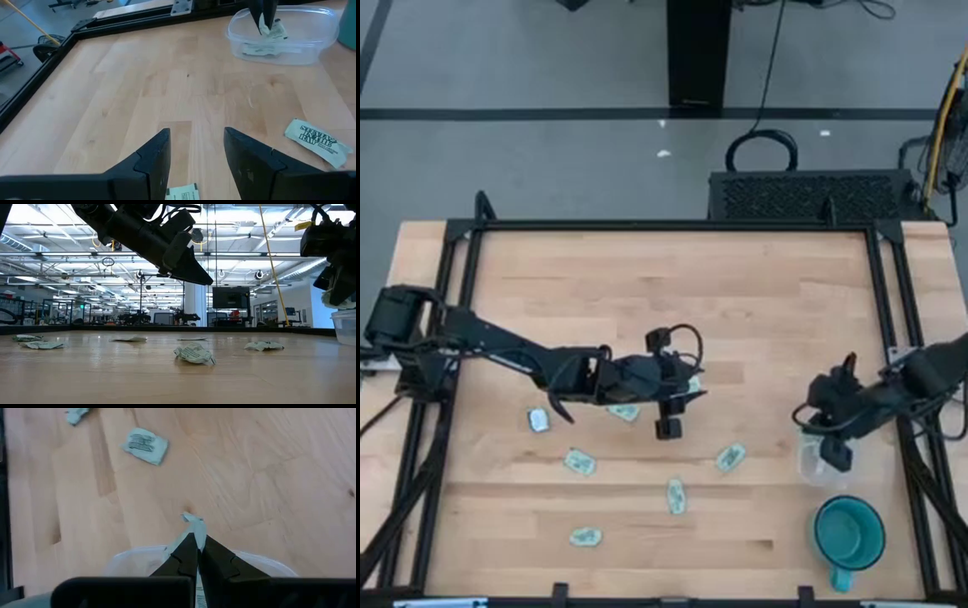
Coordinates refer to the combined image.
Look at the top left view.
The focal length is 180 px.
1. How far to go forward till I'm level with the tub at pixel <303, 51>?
19.7 centimeters.
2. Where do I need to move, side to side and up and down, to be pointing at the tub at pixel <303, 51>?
18.5 centimeters to the right and 3.4 centimeters up.
